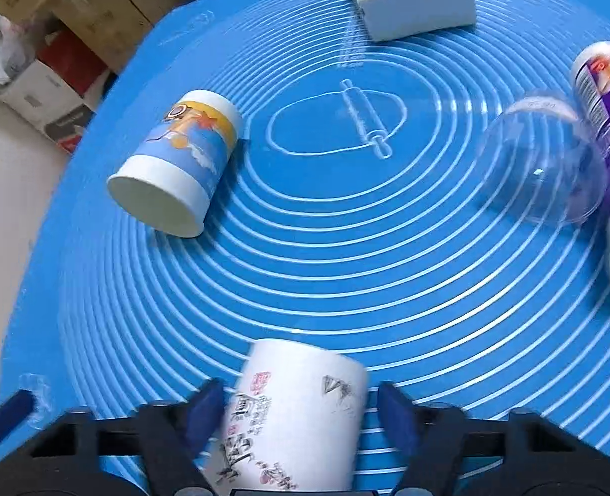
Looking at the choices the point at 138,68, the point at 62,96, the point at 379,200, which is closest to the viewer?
the point at 379,200

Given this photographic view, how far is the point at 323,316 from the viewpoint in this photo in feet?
0.590

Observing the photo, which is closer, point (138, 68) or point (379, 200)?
point (379, 200)

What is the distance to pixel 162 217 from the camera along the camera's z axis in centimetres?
21.6

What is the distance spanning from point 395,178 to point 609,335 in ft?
0.450

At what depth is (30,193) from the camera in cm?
98.5

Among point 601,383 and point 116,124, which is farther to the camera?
point 116,124

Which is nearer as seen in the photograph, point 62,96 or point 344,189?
point 344,189

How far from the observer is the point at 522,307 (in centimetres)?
14.6

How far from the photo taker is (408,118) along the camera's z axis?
0.707 ft

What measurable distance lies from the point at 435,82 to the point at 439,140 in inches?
2.11

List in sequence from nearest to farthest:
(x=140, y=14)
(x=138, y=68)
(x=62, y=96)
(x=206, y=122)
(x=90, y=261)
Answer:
1. (x=206, y=122)
2. (x=90, y=261)
3. (x=138, y=68)
4. (x=140, y=14)
5. (x=62, y=96)

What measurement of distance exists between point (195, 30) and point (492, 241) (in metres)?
0.431

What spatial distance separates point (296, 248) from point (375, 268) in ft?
0.150

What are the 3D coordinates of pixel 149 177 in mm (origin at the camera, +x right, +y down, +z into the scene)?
(-85, -41, 193)

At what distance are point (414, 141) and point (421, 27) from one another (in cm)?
11.6

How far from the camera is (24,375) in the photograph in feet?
0.848

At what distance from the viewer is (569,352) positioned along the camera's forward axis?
129 millimetres

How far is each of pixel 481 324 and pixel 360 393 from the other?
0.227ft

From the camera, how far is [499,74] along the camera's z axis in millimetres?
208

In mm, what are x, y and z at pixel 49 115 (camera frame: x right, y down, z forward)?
(-746, -425, 874)

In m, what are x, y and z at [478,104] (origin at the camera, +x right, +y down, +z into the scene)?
(0.105, -0.092, 0.202)

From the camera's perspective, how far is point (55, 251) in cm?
30.8
